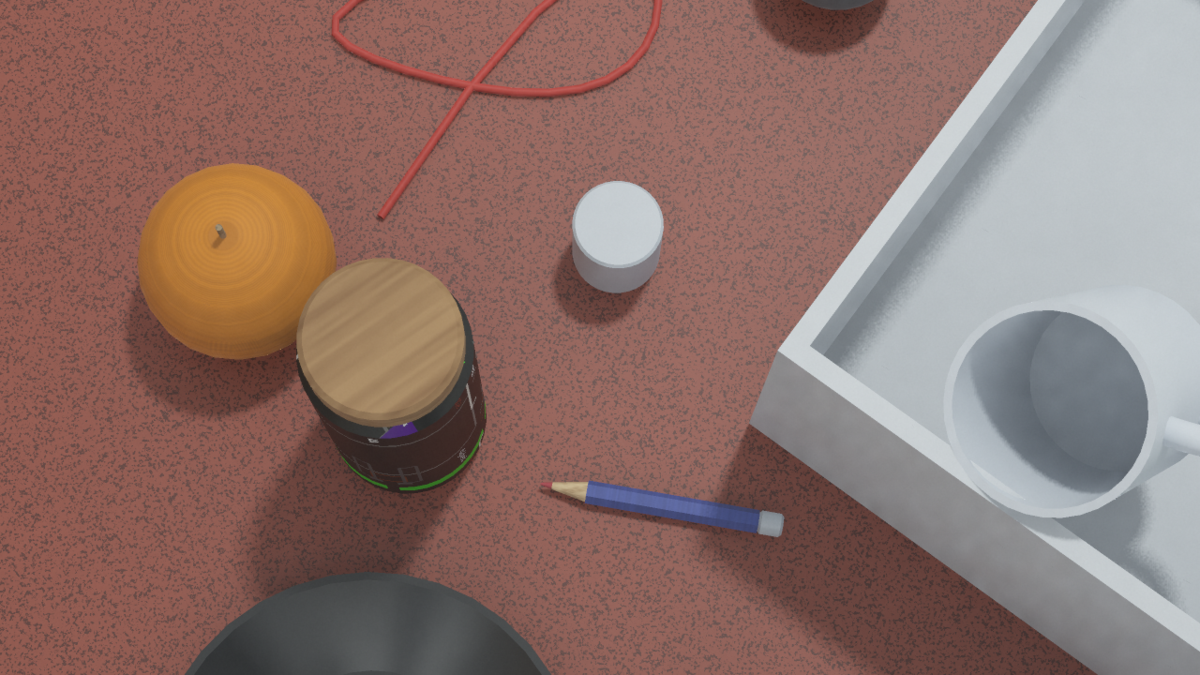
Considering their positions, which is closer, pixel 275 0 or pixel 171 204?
pixel 171 204

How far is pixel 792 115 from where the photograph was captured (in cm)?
86.2

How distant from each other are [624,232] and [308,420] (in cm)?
14.5

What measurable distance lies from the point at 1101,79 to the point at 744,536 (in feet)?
0.79

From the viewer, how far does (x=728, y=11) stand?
0.87m

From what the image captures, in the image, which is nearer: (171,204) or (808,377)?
(808,377)

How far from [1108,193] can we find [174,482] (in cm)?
38.9

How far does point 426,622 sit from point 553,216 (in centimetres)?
17.2

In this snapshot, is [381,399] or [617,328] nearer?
[381,399]

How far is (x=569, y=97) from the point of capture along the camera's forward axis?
86.3cm

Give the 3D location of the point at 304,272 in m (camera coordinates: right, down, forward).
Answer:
(-0.110, -0.024, 0.785)

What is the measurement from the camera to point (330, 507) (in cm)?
82.0

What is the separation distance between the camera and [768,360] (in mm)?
836

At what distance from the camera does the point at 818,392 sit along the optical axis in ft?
2.38

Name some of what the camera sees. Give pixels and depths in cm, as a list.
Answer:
- cylinder [617, 236]: 80.9 cm

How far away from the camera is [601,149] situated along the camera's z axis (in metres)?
0.86

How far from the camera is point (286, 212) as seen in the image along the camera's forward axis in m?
0.78

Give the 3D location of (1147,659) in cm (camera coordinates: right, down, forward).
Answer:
(19.3, 11.3, 74.1)
